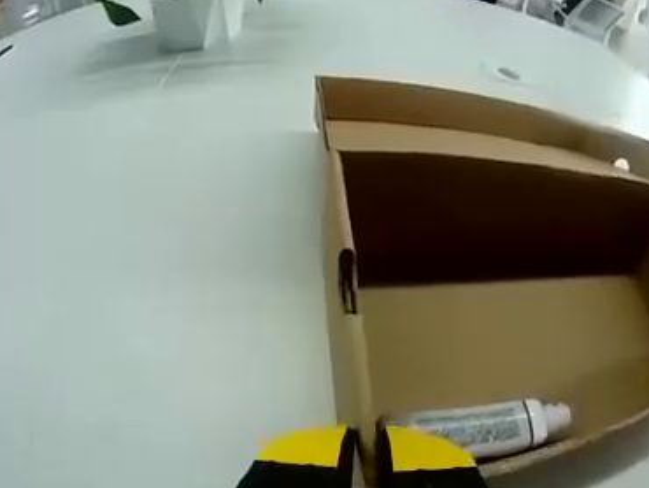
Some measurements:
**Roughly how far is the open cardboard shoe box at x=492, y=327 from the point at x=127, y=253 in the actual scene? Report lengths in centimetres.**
approximately 26.6 centimetres

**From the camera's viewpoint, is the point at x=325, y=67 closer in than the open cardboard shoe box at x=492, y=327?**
no

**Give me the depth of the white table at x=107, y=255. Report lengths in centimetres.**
approximately 24.9 centimetres

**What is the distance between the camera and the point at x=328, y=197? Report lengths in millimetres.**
approximately 183 millimetres

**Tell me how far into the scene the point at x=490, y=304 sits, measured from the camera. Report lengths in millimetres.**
approximately 234 millimetres

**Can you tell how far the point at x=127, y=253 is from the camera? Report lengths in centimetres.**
approximately 25.0 centimetres

